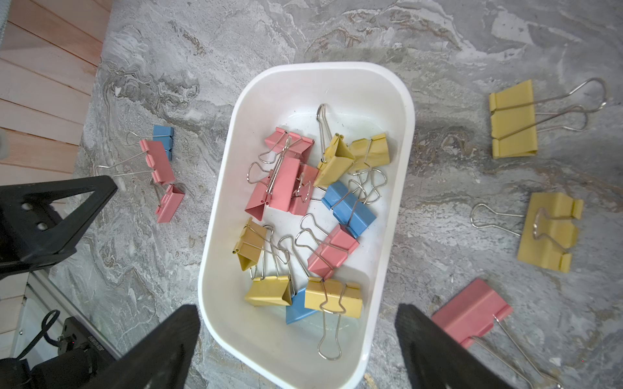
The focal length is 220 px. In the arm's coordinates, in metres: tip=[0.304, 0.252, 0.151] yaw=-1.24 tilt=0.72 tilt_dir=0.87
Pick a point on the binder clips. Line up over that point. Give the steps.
Binder clips: pixel (279, 188)
Where the gripper would land: (355, 264)
Offset right in the picture ≈ -0.067 m
Offset up in the picture ≈ 0.070 m
Picture right, in the arm's axes = (cos(yaw), sin(yaw)) = (cos(-1.24), sin(-1.24)) = (0.325, -0.946)
Picture up, in the arm's axes = (-sin(yaw), cos(yaw)) = (0.946, 0.325)
Move = offset right · picture right + offset up · picture up = -0.067 · (0.325, -0.946) + 0.070 · (0.946, 0.325) = (0.044, 0.086) m
New position = tip + move = (0.304, 0.252) + (0.044, 0.086) = (0.348, 0.338) m
Length of the move = √(0.044² + 0.086²) = 0.097 m
Lined up already (within 0.02 m)? 0.097 ≥ 0.02, so no
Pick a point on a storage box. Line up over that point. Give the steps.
Storage box: pixel (363, 101)
Where the gripper would land: (355, 264)
Offset right in the picture ≈ 0.016 m
Offset up in the picture ≈ 0.147 m
Picture right, in the arm's axes = (cos(yaw), sin(yaw)) = (cos(-1.24), sin(-1.24)) = (0.325, -0.946)
Picture up, in the arm's axes = (-sin(yaw), cos(yaw)) = (0.946, 0.325)
Move = offset right · picture right + offset up · picture up = 0.016 · (0.325, -0.946) + 0.147 · (0.946, 0.325) = (0.144, 0.033) m
New position = tip + move = (0.304, 0.252) + (0.144, 0.033) = (0.448, 0.285) m
Length of the move = √(0.144² + 0.033²) = 0.148 m
Lined up already (within 0.02 m)? 0.148 ≥ 0.02, so no
